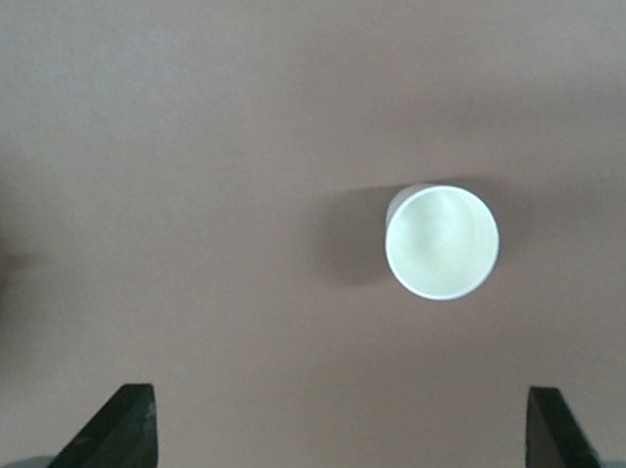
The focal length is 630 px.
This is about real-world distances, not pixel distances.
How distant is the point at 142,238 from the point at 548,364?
1.151ft

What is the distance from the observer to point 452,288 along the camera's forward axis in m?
0.432

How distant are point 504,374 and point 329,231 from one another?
19.5 centimetres

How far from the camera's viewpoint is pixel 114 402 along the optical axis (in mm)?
150

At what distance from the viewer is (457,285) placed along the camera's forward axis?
1.415 ft

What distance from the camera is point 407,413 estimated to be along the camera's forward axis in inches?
21.27

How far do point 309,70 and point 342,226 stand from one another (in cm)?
12.4

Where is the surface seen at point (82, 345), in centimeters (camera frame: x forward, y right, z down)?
(52.6, -18.0, 8.6)

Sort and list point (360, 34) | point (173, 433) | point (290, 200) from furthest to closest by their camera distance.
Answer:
point (173, 433)
point (290, 200)
point (360, 34)

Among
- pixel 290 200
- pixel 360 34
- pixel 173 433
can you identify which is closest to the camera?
pixel 360 34

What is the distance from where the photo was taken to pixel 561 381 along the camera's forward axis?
53.4 cm

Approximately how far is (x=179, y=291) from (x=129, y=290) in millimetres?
39

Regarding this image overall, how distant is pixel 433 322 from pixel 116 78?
312 mm

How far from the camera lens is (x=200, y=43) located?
0.469 metres

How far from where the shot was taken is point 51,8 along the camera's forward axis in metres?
0.465

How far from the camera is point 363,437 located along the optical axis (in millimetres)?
545

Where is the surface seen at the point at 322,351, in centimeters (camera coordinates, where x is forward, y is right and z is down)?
(52.7, 0.9, 9.5)

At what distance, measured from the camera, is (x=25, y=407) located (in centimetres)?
53.8

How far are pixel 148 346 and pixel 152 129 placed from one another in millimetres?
174

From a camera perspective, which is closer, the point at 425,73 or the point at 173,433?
the point at 425,73

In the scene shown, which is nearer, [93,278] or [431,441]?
[93,278]

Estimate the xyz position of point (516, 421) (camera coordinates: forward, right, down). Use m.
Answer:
(0.542, 0.176, 0.162)

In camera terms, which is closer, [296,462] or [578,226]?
[578,226]
